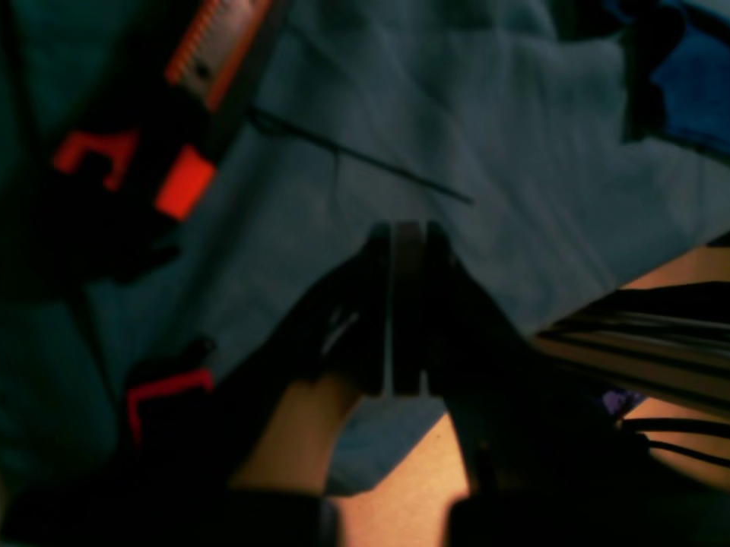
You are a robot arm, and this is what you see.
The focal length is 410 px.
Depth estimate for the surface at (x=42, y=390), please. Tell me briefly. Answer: Roughly 15.2 centimetres.
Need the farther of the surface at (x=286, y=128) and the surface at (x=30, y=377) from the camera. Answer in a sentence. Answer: The farther one is the surface at (x=286, y=128).
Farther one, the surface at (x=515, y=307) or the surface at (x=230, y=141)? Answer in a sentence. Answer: The surface at (x=515, y=307) is more distant.
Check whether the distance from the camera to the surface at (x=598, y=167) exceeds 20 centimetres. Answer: Yep
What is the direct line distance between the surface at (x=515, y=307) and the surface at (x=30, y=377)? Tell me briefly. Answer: Around 22.5 centimetres.
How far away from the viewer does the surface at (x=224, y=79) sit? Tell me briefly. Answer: 15.9 centimetres or so.
